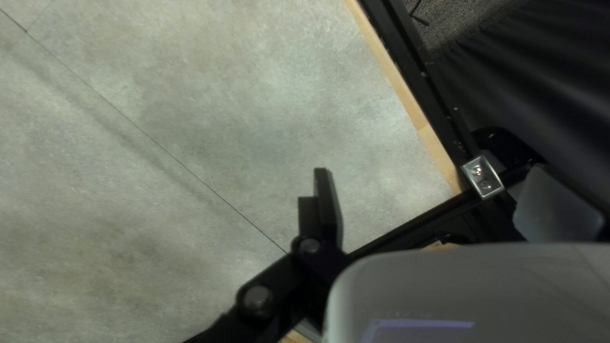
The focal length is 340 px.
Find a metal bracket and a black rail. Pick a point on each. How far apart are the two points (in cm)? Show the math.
Metal bracket: pixel (483, 177), depth ≈ 28.2 cm
Black rail: pixel (419, 76), depth ≈ 24.3 cm
Gap in the image plane ≈ 9.8 cm
Depth gap = 28.2 - 24.3 = 3.9 cm
Total distance = √(gap in the image plane² + depth gap²) = √(9.8² + 3.9²) = 10.5 cm
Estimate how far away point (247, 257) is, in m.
0.334
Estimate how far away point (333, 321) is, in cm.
7.1
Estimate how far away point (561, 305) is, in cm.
6.8
